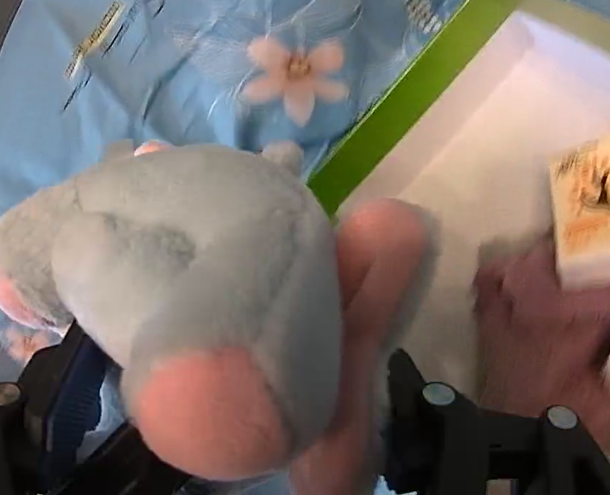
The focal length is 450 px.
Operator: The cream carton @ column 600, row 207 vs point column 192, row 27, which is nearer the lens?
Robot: the cream carton @ column 600, row 207
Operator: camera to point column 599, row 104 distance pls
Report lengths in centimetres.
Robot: 22.1 centimetres
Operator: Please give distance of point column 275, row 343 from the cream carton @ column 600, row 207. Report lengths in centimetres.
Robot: 18.5 centimetres
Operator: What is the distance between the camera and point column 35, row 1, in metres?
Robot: 0.351 metres
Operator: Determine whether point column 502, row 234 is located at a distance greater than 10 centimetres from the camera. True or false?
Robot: true
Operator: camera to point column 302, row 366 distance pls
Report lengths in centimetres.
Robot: 6.9 centimetres
